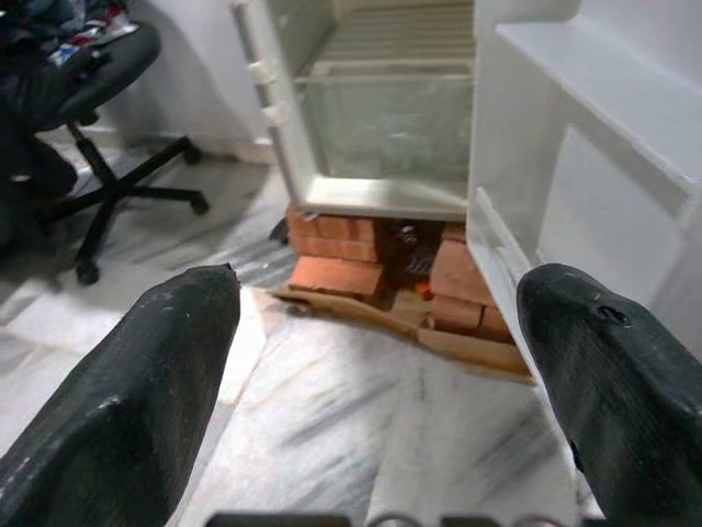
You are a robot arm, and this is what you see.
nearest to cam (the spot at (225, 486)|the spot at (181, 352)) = The spot at (181, 352)
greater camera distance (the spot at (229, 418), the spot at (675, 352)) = The spot at (229, 418)
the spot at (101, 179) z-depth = 131.6 centimeters
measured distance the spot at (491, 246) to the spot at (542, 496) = 41.3 centimeters
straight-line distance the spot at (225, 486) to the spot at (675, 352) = 86.9 centimeters
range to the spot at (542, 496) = 71.7 centimeters
